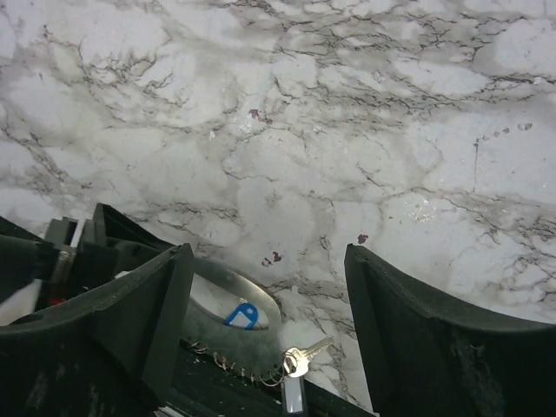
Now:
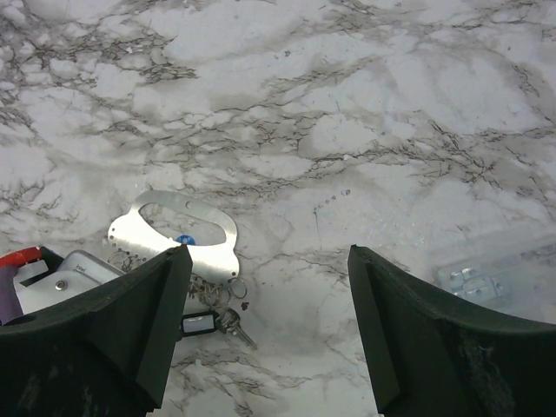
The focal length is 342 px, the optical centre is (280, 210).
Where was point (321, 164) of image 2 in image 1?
[499, 85]
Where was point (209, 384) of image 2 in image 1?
[303, 315]
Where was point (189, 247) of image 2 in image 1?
[310, 158]
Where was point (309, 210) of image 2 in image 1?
[470, 141]
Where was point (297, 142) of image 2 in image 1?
[474, 52]
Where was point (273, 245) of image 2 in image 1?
[412, 175]
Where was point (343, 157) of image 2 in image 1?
[533, 80]
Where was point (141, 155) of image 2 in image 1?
[270, 40]
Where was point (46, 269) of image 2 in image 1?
moved
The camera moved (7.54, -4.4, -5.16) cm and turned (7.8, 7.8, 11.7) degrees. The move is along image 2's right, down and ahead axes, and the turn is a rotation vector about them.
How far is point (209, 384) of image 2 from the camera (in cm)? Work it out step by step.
Match in image 1: (303, 315)
Lens distortion: small
Without the rotation = (303, 315) rotated by (-7.8, -7.8, -11.7) degrees = (283, 365)
Shift in x = 283 - 209 = 74 px
Pixels from centre = 283 - 280 = 3 px
Depth = (focal length × move right - pixels from centre × move ahead) / shift = (342 × 7.54 - 3 × (-5.16)) / 74 = (2578.68 - (-15.48)) / 74 = 2594.16 / 74 = 35.1 cm
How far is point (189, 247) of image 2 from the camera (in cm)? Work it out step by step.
Match in image 1: (310, 158)
Lens distortion: small
Without the rotation = (310, 158) rotated by (-7.8, -7.8, -11.7) degrees = (257, 205)
Shift in x = 257 - 189 = 68 px
Pixels from centre = 257 - 280 = -23 px
Depth = (focal length × move right - pixels from centre × move ahead) / shift = (342 × 7.54 - (-23) × (-5.16)) / 68 = (2578.68 - 118.68) / 68 = 2460 / 68 = 36.2 cm
